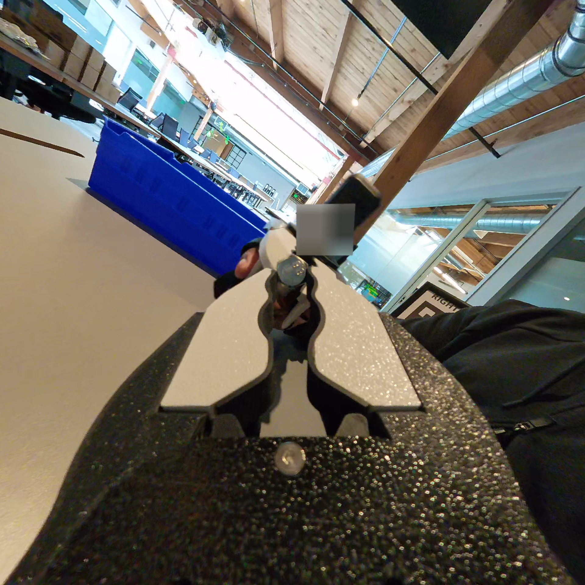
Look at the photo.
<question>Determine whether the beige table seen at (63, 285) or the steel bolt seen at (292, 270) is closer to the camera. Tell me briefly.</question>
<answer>The steel bolt, it seems.</answer>
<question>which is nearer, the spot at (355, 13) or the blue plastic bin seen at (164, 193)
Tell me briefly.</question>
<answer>It's the blue plastic bin seen at (164, 193).</answer>
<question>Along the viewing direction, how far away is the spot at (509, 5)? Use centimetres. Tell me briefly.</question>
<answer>I'd estimate 144.6 cm.</answer>
